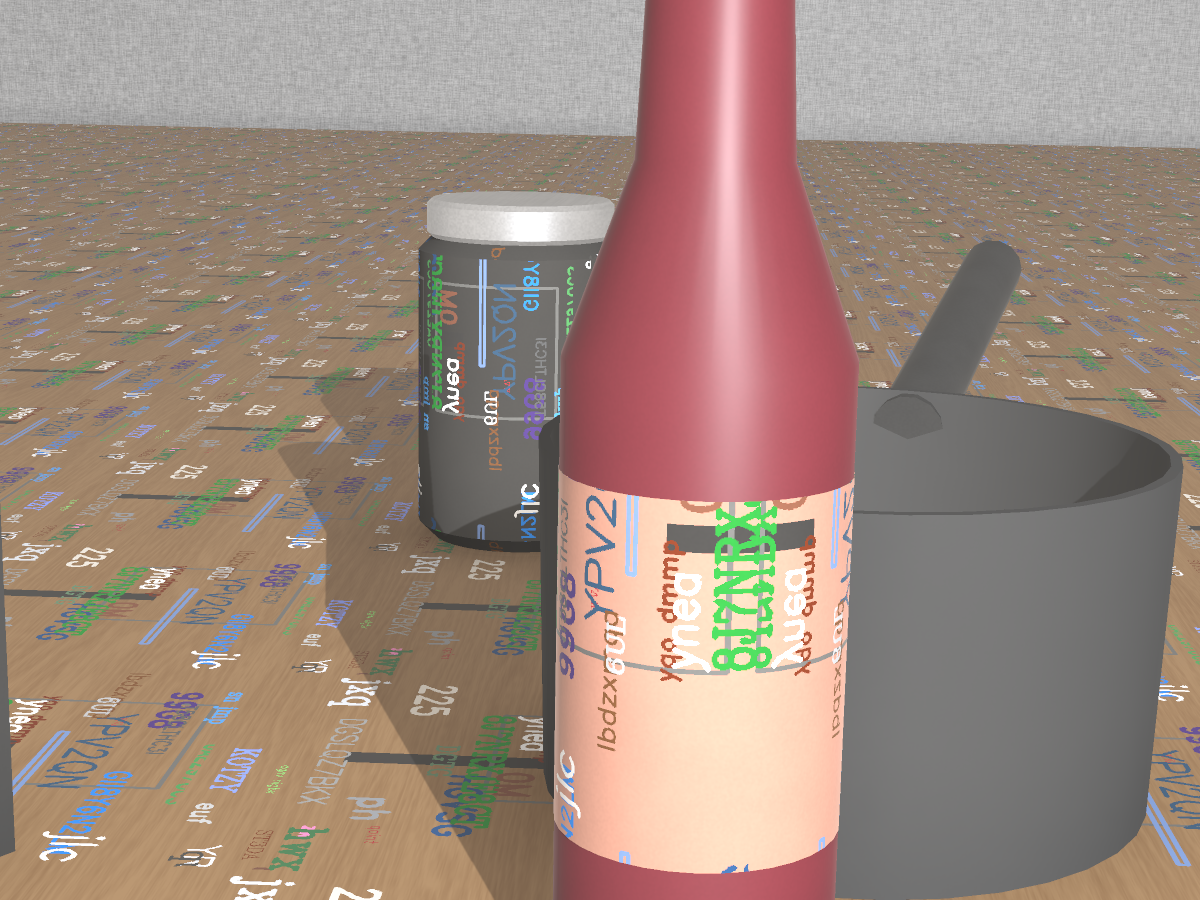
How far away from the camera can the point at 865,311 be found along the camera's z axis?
1.493m

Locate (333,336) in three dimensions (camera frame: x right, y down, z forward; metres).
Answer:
(-0.174, -0.074, 1.327)

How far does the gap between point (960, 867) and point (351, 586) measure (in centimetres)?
31.7

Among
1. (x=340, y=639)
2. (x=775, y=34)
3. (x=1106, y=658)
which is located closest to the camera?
(x=775, y=34)

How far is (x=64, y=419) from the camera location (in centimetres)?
103.9

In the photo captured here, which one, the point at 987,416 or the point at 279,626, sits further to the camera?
the point at 279,626

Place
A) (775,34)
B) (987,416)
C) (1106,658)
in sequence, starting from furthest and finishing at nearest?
(987,416)
(1106,658)
(775,34)

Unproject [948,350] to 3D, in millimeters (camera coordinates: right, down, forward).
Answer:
(113, -32, 658)

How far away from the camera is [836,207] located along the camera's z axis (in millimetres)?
2359

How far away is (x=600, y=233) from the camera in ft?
2.571

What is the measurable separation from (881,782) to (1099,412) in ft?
2.216

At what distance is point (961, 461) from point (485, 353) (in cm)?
22.3

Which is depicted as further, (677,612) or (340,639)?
(340,639)

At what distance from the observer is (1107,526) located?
48.0 centimetres

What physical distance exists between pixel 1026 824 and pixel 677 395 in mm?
171

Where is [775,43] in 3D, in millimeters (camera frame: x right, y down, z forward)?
(33, -77, 384)

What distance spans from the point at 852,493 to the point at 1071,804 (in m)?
0.134

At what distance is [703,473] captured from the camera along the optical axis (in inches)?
15.05

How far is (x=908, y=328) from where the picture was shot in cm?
141.2

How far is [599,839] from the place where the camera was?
40.5 cm

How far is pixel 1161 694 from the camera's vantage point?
2.093 feet

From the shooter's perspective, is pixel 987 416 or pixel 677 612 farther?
pixel 987 416

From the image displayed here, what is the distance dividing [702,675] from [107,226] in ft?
5.578
